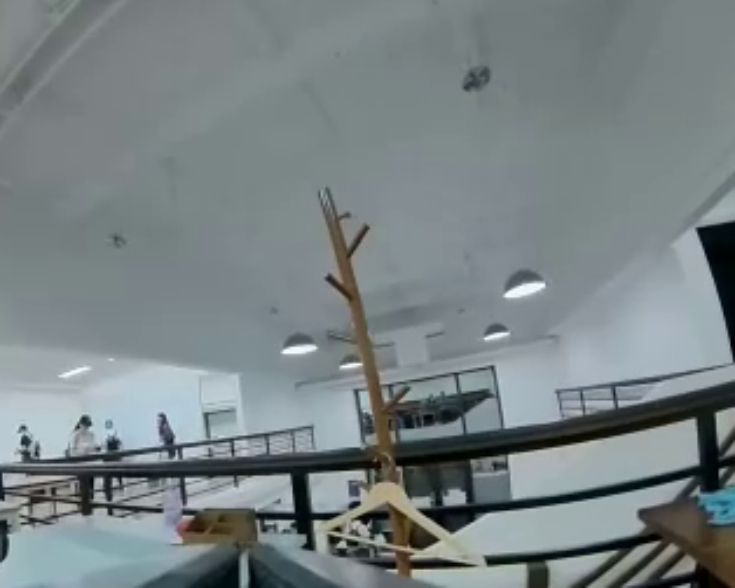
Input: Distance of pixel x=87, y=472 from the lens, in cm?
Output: About 141.5 cm
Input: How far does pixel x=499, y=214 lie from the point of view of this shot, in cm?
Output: About 545.5 cm
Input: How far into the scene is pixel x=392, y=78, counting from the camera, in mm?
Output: About 3094 mm
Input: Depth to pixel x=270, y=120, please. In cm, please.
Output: About 310.6 cm
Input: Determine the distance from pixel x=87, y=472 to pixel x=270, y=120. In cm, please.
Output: About 319.8 cm
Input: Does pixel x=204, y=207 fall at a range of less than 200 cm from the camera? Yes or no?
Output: No
